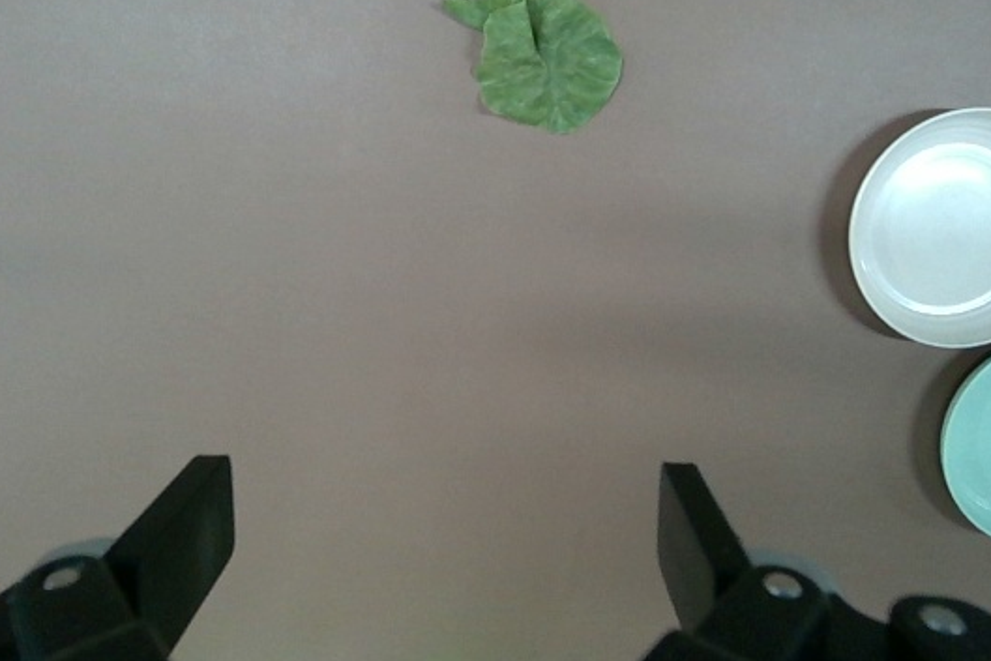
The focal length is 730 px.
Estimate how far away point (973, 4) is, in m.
0.584
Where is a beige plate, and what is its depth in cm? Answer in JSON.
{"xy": [969, 225], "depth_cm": 60.4}
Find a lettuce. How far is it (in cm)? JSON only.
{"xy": [534, 64], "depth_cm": 57.3}
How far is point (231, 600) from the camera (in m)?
0.642
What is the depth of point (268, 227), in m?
0.595
